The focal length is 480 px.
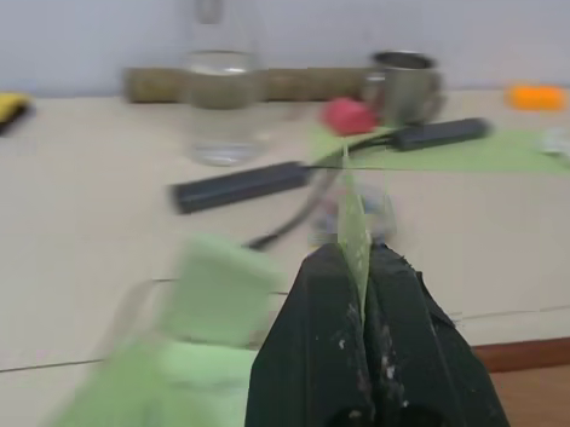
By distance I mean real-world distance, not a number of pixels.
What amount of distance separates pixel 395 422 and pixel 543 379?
9.73 inches

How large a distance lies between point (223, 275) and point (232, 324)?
3.2 cm

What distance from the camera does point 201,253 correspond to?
0.813ft

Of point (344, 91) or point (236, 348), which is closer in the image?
point (236, 348)

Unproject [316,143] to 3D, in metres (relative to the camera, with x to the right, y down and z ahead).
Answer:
(0.036, -0.080, 0.536)

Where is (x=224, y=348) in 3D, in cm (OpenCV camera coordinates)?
(-3.4, 7.7, 26.8)

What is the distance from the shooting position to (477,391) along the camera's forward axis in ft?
0.197

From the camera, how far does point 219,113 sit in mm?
462

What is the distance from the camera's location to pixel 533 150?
0.530 metres

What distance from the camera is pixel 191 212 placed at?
41.2 cm

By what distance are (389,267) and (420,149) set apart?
47.5cm

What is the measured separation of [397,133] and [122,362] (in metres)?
0.398

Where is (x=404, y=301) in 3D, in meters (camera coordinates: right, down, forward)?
(0.018, 0.013, 0.070)

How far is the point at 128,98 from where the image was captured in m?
0.604

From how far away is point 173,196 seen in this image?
42.0cm

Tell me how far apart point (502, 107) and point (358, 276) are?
25.72 inches

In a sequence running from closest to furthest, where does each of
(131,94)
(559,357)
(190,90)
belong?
1. (559,357)
2. (190,90)
3. (131,94)

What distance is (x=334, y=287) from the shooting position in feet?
0.240

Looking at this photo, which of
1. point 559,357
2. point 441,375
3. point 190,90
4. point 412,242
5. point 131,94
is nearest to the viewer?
point 441,375

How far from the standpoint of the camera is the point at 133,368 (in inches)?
9.14

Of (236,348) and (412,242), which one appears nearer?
(236,348)

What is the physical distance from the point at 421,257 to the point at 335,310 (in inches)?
12.49

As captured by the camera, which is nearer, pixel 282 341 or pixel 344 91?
pixel 282 341
